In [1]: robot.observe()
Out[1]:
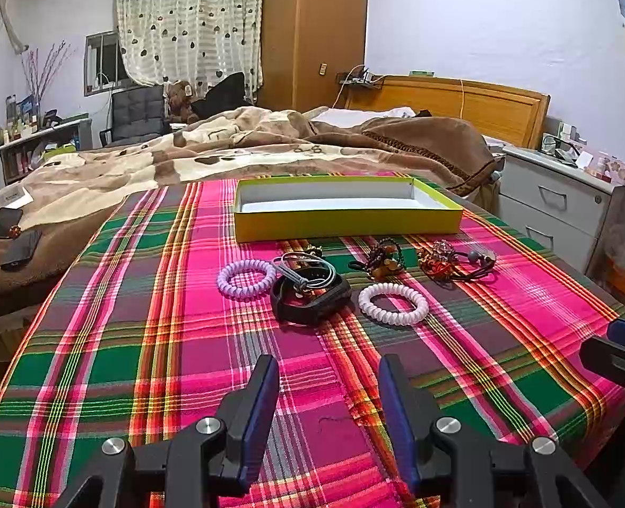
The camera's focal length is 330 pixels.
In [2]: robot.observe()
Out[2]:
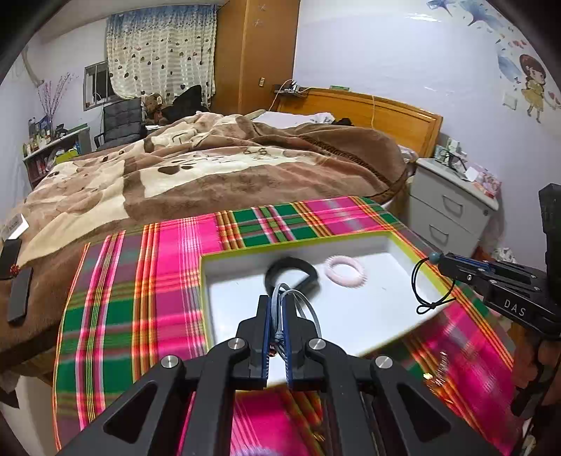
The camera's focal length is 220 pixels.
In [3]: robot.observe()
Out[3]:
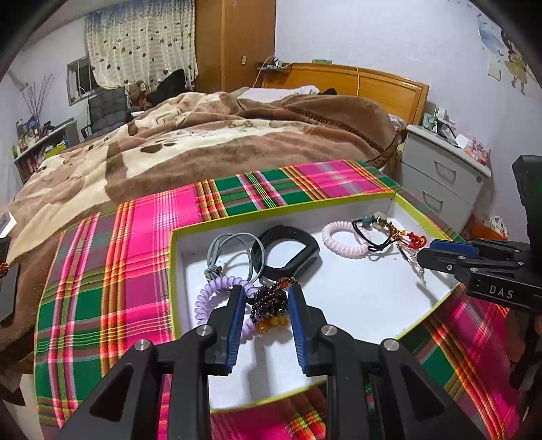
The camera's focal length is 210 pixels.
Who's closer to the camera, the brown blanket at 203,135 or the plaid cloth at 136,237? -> the plaid cloth
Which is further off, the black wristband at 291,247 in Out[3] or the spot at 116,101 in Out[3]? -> the spot at 116,101 in Out[3]
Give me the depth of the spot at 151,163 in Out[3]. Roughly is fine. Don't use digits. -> forty-nine centimetres
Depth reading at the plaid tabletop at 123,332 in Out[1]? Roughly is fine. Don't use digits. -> twenty-one centimetres
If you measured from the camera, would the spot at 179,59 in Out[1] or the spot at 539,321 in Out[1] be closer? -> the spot at 539,321 in Out[1]
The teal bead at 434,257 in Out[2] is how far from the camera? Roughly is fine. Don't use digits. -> seventeen centimetres
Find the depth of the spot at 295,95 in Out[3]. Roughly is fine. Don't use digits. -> ninety-one centimetres
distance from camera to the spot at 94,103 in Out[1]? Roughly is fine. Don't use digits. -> two hundred four centimetres
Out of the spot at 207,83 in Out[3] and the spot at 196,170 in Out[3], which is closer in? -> the spot at 196,170 in Out[3]
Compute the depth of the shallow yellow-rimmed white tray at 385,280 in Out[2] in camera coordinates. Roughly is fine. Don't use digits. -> twenty-seven centimetres
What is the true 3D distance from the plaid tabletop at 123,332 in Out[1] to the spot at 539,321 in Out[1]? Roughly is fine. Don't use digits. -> thirty-four centimetres
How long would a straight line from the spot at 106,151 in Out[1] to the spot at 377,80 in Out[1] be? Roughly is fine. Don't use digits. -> one hundred sixty-eight centimetres
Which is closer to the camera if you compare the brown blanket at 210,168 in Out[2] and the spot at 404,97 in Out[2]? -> the brown blanket at 210,168 in Out[2]
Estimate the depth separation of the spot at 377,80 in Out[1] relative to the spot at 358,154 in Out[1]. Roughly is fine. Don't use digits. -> seventy-six centimetres
